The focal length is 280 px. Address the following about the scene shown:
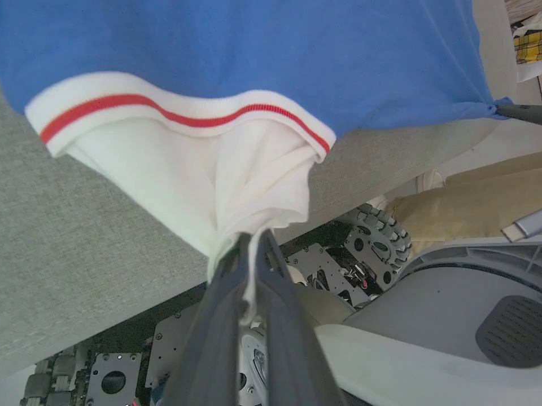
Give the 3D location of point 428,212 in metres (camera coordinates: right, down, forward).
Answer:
(0.308, 0.019, 0.556)

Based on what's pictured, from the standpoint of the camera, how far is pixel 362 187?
273mm

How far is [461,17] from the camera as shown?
273 millimetres

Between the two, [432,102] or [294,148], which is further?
[432,102]

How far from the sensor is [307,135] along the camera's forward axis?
16.4cm

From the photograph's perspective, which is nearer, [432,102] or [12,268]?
[12,268]

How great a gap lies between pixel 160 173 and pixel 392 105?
0.19 metres

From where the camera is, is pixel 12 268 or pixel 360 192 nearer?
pixel 12 268

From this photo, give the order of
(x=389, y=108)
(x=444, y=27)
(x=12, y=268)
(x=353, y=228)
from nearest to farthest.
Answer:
(x=12, y=268) → (x=389, y=108) → (x=444, y=27) → (x=353, y=228)

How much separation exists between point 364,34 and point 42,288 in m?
0.25

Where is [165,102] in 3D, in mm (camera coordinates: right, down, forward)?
(-49, -46, 125)

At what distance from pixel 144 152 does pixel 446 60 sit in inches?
11.48

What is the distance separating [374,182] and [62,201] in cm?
25.4

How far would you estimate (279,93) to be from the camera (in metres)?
0.16

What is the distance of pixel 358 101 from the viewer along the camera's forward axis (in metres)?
0.20

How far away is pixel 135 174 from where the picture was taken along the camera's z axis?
0.369 feet

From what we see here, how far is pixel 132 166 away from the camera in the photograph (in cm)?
11.2

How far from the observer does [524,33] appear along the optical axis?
107.5cm

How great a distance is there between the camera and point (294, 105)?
6.40 inches

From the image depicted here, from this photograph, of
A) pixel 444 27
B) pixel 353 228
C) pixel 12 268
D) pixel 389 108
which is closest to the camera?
pixel 12 268

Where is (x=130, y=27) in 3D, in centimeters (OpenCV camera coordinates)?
(-6.1, -7.6, 11.4)

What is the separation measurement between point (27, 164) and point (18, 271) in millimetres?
48

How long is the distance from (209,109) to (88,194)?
0.07 meters
